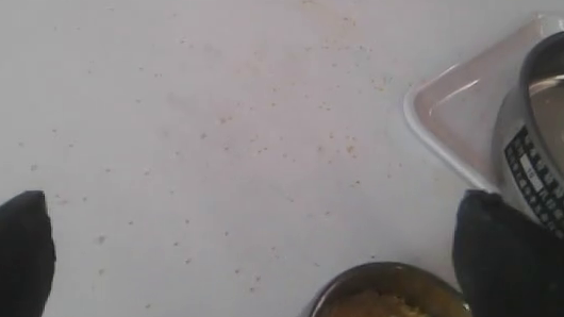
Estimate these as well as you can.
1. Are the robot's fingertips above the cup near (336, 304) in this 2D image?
Yes
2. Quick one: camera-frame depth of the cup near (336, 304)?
18.9 centimeters
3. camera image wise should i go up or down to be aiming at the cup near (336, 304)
Down
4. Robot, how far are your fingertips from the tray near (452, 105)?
26.1 centimeters
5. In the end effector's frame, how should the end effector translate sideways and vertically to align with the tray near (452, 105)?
13.2 centimeters to the right and 5.9 centimeters down
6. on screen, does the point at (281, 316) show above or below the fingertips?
Below
